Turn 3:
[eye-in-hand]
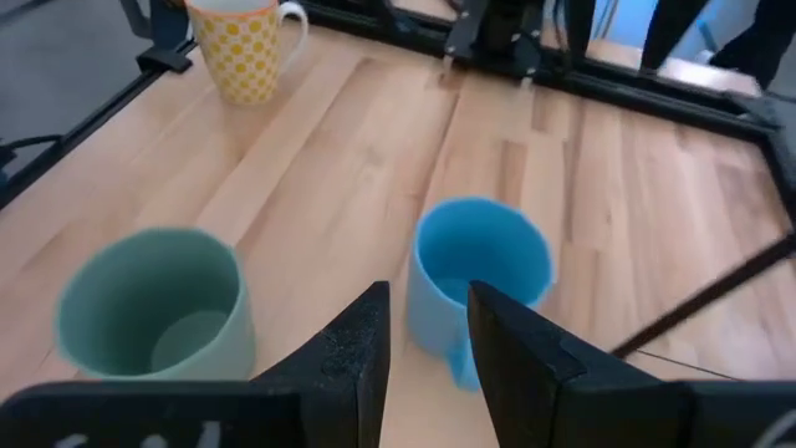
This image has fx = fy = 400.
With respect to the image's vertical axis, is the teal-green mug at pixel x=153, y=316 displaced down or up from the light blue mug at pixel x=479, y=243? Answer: down
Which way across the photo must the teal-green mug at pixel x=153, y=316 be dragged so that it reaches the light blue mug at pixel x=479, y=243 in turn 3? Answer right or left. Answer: right
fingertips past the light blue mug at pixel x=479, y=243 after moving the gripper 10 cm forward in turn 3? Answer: no
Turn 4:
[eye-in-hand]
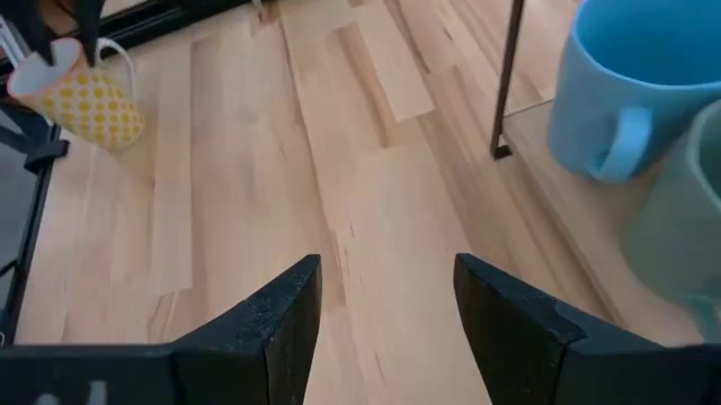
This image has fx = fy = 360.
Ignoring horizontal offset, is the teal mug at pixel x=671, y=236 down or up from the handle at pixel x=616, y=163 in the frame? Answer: down
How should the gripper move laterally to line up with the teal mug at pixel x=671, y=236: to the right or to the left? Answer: right
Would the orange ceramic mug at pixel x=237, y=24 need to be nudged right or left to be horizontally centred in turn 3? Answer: right
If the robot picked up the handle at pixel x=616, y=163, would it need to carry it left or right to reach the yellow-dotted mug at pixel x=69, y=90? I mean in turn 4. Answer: left
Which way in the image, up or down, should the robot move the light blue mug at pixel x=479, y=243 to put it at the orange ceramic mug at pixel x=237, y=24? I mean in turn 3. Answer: up
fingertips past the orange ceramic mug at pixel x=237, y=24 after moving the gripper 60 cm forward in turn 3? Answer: yes
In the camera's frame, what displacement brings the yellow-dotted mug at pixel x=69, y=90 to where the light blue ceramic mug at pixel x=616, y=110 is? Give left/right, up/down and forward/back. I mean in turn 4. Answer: right by 43.0 cm, then down by 6.7 cm, then back by 17.8 cm
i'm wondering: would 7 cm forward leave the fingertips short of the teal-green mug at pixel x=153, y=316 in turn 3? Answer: yes
